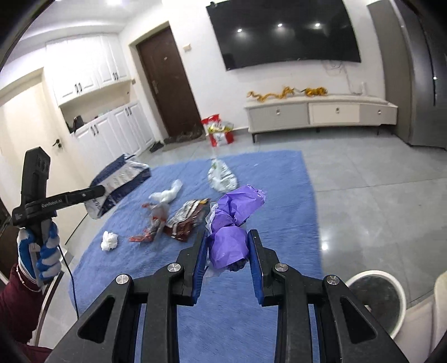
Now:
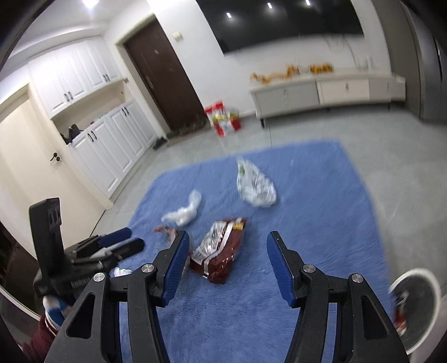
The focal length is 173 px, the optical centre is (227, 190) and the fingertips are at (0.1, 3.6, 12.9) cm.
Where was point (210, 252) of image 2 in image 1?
[179, 219]
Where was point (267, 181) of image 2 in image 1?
[232, 175]
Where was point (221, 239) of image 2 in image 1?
[189, 211]
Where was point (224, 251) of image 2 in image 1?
[189, 218]
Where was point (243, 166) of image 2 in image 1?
[215, 162]
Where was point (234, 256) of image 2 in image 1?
[197, 222]
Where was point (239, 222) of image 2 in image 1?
[204, 200]
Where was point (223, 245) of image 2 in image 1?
[190, 214]
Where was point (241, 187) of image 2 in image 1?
[211, 177]
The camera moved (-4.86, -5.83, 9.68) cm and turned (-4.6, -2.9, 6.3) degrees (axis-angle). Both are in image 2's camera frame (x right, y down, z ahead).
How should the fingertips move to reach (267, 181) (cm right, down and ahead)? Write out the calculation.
Same point in image 1: (232, 175)
Lens distortion: small
With the camera's turn undone = (232, 175) rotated by (4.6, 2.9, -6.3) degrees = (238, 160)
Parallax in x = 238 − 267 = -29 px
Pixels from centre = 238 − 227 = 11 px
Depth = (focal length × move right − pixels from centre × move ahead) ÷ parallax = (173 × (-4.86) − 11 × 9.68) ÷ (-29) = (-840.78 − 106.48) ÷ (-29) = -947.26 ÷ (-29) = 32.7 cm
Right of the camera = (x − centre x) × depth ÷ focal length = (267 − 227) × 32.7 ÷ 173 = 7.6 cm
Down from the camera = (y − centre y) × depth ÷ focal length = (181 − 190) × 32.7 ÷ 173 = -1.7 cm
From the fingertips = (right, down, depth) − fingertips = (7.6, -1.7, 32.7) − (0.1, 3.6, 12.9) = (7.5, -5.3, 19.8) cm
Is that point where the fingertips would close? no
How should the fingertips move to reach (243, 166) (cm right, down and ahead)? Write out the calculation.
Same point in image 1: (215, 162)
Lens distortion: small
With the camera's turn undone = (215, 162) rotated by (4.6, 2.9, -6.3) degrees = (220, 149)
Parallax in x = 220 − 243 = -23 px
Pixels from centre = 220 − 227 = -7 px
Depth = (focal length × move right − pixels from centre × move ahead) ÷ parallax = (173 × (-4.86) − (-7) × 9.68) ÷ (-23) = (-840.78 − (-67.76)) ÷ (-23) = -773.02 ÷ (-23) = 33.6 cm
Right of the camera ≈ 3.1 cm
Down from the camera ≈ -4.9 cm
From the fingertips = (right, down, depth) − fingertips = (3.1, -4.9, 33.6) − (0.1, 3.6, 12.9) = (3.0, -8.5, 20.7) cm
Is that point where the fingertips would close? no
